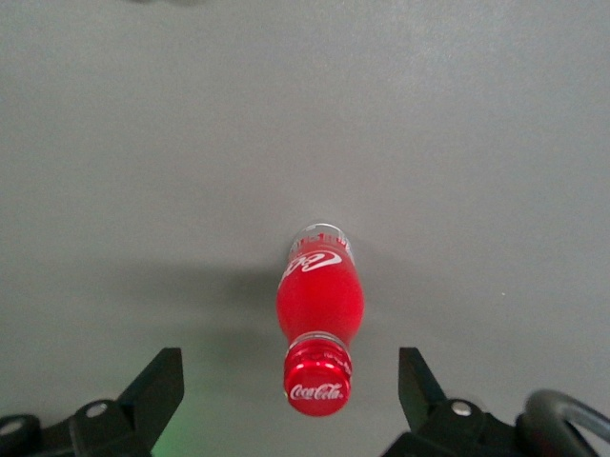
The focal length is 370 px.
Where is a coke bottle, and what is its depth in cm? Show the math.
Position in the image: (320, 297)
Edges: (278, 319), (361, 319)
Size in pixels = 361 - 278 = 83 px
True size: about 4.0 cm
Depth = focal length * true size / size in pixels = 370 * 4.0 / 83 = 17.8 cm
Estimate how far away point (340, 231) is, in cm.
31.1
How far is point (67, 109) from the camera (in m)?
0.293
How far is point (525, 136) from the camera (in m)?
0.296
